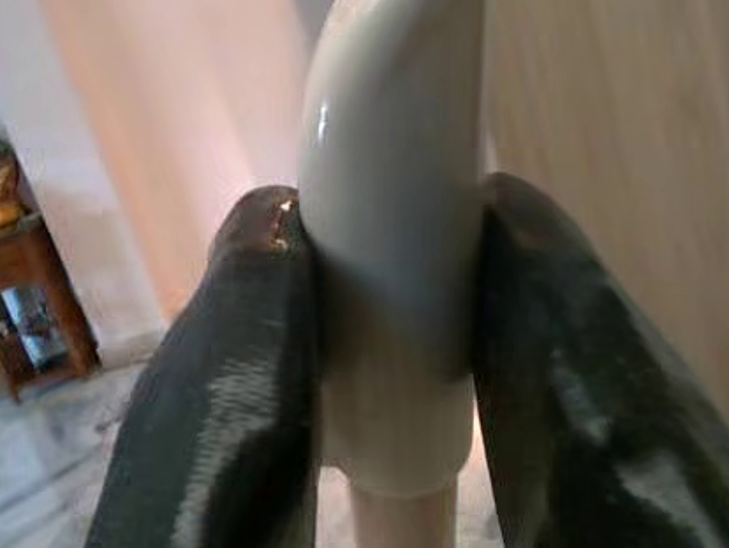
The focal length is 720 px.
Looking through the camera, pixel <474, 252> is about 7.9 cm away.
In terms of distance to the camera, between pixel <437, 492> and pixel <423, 155> the larger belongs to pixel <437, 492>.
Pixel <337, 171> appears at a camera distance of 7.3 cm.
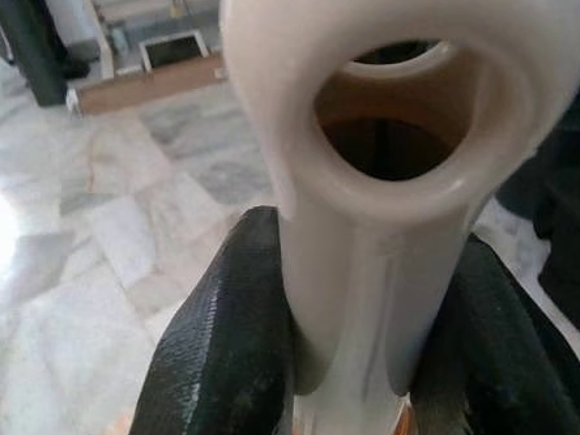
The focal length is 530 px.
Looking through the camera, pixel <352, 359> is about 7.1 cm away.
In terms of distance to the camera, between pixel <288, 349> and pixel <69, 422> the larger belongs to pixel <69, 422>.
Pixel <30, 344> appears at a camera distance of 108.2 cm.
